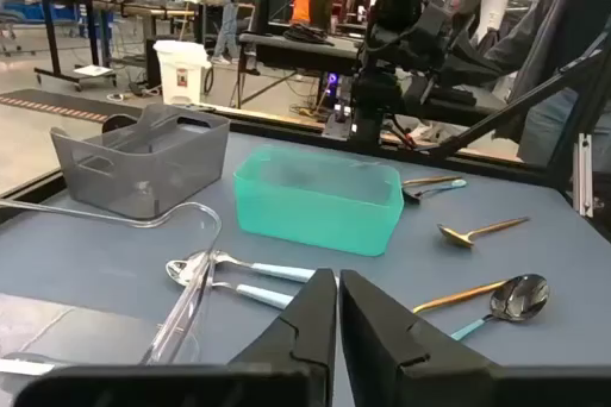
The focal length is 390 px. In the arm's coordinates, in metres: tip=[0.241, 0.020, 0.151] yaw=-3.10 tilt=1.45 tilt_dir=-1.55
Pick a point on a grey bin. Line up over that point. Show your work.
Grey bin: at (144, 161)
Spot straight below the gripper: below the image
Offset right in the image ≈ -0.164 m
Offset up in the image ≈ 0.294 m
Image right, in the arm's axes = (cos(yaw), sin(yaw)) = (cos(-3.10), sin(-3.10)) = (-0.999, -0.042)
Image up, in the arm's axes = (-sin(yaw), cos(yaw)) = (0.042, -0.999)
Move = offset right × image right + offset up × image up = -0.164 × (-0.999, -0.042) + 0.294 × (0.042, -0.999) = (0.176, -0.287) m
New position = tip + move = (0.241, 0.020) + (0.176, -0.287) = (0.417, -0.267) m
Distance to move = √(0.176² + (-0.287)²) = 0.337 m
Lined up already (within 0.02 m)? 0.337 ≥ 0.02, so no
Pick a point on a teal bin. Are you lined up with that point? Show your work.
Teal bin: at (317, 205)
Spot straight below the gripper: below the image
Offset right in the image ≈ 0.020 m
Offset up in the image ≈ 0.277 m
Image right, in the arm's axes = (cos(yaw), sin(yaw)) = (cos(-3.10), sin(-3.10)) = (-0.999, -0.042)
Image up, in the arm's axes = (-sin(yaw), cos(yaw)) = (0.042, -0.999)
Move = offset right × image right + offset up × image up = 0.020 × (-0.999, -0.042) + 0.277 × (0.042, -0.999) = (-0.008, -0.278) m
New position = tip + move = (0.241, 0.020) + (-0.008, -0.278) = (0.233, -0.258) m
Distance to move = √((-0.008)² + (-0.278)²) = 0.278 m
Lined up (within 0.02 m)? 0.278 ≥ 0.02, so no
